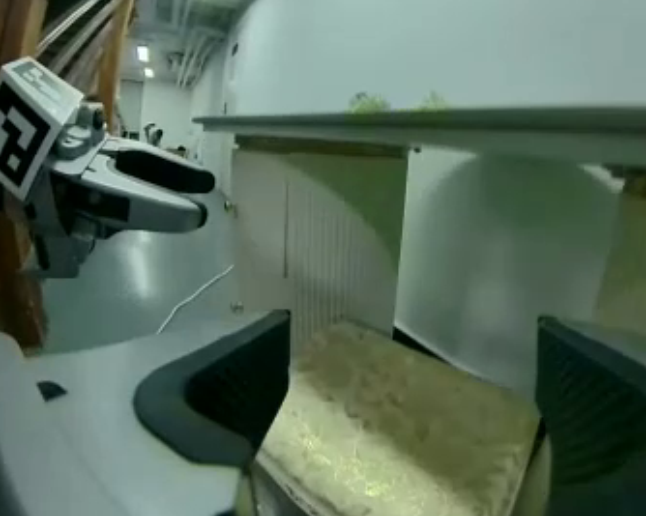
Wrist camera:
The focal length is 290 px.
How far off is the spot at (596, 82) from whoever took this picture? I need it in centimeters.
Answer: 34.1 cm
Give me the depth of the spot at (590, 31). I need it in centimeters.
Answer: 31.0 cm
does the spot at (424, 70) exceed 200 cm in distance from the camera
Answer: no
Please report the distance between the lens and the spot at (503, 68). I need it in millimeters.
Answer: 511 mm
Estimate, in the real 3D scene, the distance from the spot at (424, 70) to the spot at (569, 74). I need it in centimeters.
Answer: 45.4 cm
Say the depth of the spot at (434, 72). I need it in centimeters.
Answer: 70.0 cm
